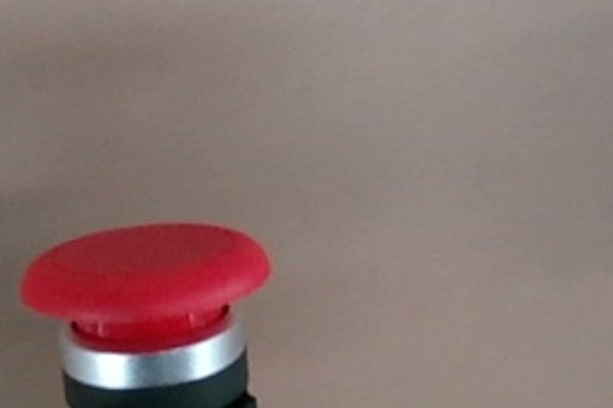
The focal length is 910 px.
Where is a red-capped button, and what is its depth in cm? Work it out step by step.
Position in the image: (141, 290)
Edges: (22, 287), (257, 287)
Apparent size = 257 - 22 = 235 px
Actual size: about 3.6 cm
Depth = focal length * actual size / apparent size = 910 * 3.6 / 235 = 13.9 cm
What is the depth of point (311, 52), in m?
0.288
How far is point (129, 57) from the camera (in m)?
0.288
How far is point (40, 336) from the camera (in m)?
0.310
